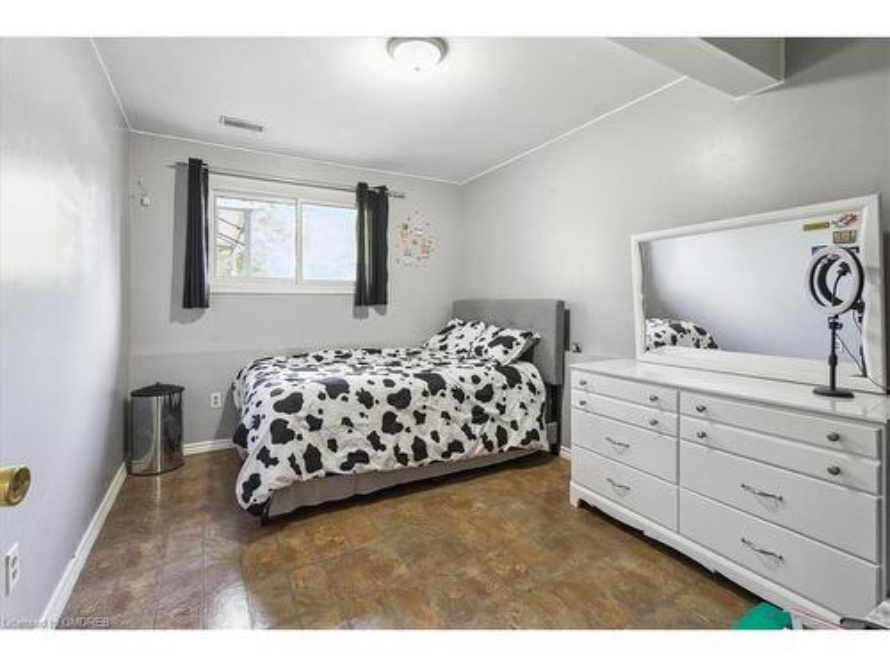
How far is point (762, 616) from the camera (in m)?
1.075
